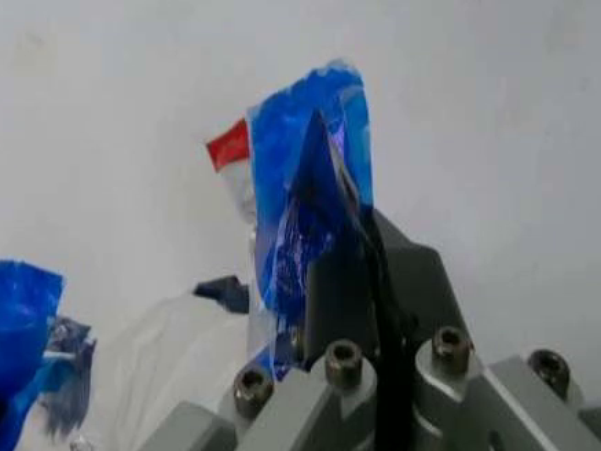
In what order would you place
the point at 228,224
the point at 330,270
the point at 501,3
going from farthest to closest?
the point at 228,224 → the point at 501,3 → the point at 330,270

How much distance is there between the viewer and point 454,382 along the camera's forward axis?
84 millimetres

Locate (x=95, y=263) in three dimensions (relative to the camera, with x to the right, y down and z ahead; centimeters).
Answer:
(-24.3, 3.4, 53.7)

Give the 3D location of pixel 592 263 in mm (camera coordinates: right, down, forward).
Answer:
(272, 26, 403)

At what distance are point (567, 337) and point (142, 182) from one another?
1.502 feet

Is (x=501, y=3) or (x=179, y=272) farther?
(x=179, y=272)

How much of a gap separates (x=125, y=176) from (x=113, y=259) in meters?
0.076

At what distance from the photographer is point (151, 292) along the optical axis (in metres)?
0.522

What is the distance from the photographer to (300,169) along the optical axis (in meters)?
0.131

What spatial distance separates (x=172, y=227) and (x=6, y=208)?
225 millimetres

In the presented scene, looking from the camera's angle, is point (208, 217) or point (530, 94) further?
point (208, 217)

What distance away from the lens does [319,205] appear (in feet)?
0.420

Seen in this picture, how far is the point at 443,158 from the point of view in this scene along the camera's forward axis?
42.6 cm

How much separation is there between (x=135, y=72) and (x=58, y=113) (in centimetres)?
10.9

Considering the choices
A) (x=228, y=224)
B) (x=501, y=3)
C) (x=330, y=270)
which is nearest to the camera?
(x=330, y=270)

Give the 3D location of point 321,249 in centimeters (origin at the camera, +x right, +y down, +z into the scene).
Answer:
(0.6, 0.5, 12.7)

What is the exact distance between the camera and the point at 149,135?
497 millimetres

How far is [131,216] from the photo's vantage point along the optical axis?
51.6 cm

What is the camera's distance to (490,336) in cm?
43.4

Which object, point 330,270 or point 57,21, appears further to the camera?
point 57,21

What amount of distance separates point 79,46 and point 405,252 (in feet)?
1.652

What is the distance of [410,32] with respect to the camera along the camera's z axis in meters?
0.419

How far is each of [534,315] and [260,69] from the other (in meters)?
0.326
